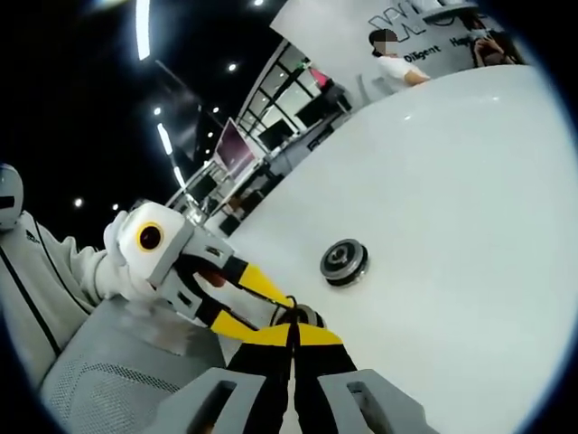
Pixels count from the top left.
- Say the depth of the wheel at pixel x=305, y=316. Use a full sentence.
- The distance between the lens and the wheel at pixel x=305, y=316 is 0.135 meters.
- Looking at this photo, what's the depth of the surface at x=337, y=127? Use a full sentence.
- The z-distance from the camera to the surface at x=337, y=127 is 1.930 meters.
- Kindly provide the distance between the surface at x=219, y=103 and the surface at x=337, y=127. Use a full sentence.
- In the real scene, the surface at x=219, y=103 and the surface at x=337, y=127 are separated by 2.503 meters, point to point.
- hey which is further back, the surface at x=284, y=74 or the surface at x=278, y=115
Use a full sentence.
- Between the surface at x=278, y=115 and the surface at x=284, y=74, the one that lies farther from the camera is the surface at x=278, y=115.
